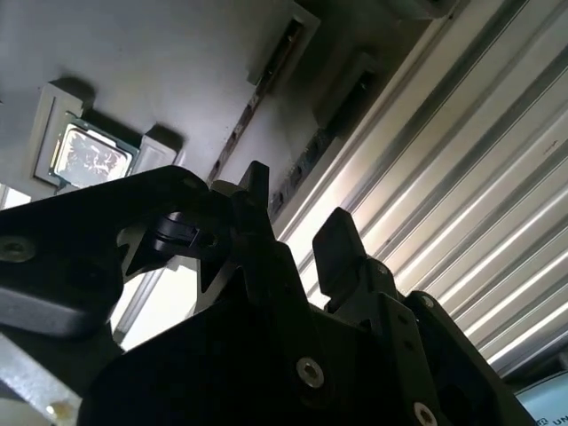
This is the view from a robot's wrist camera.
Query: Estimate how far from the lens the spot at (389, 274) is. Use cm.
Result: 12.0 centimeters
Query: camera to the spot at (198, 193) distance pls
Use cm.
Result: 10.7 centimeters
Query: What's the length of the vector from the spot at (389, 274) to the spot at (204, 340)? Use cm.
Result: 7.3 centimeters
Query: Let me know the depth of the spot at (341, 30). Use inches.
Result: 6.1 inches
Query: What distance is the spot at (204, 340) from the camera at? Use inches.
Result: 2.7 inches
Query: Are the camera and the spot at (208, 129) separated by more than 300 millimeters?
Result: no
